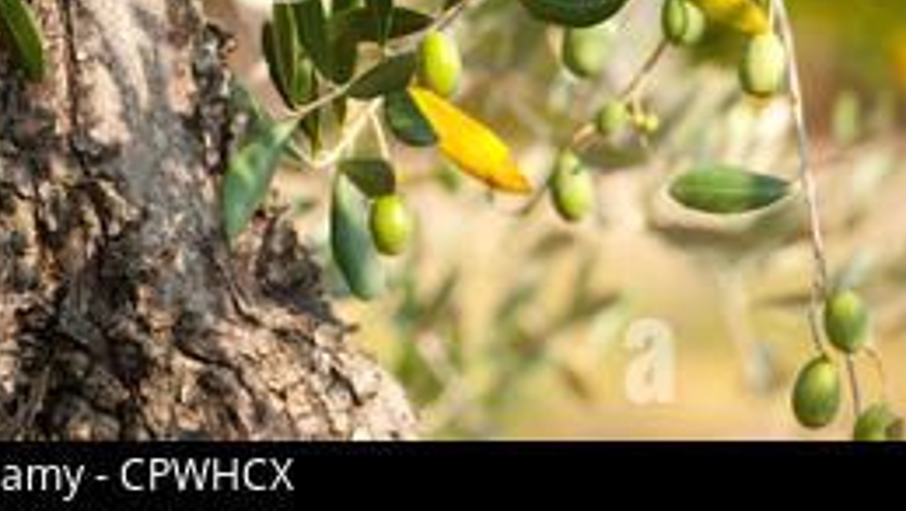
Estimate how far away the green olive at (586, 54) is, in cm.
159.8
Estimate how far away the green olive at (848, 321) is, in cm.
151.5
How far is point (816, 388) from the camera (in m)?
1.518
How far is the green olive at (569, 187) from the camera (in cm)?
159.3
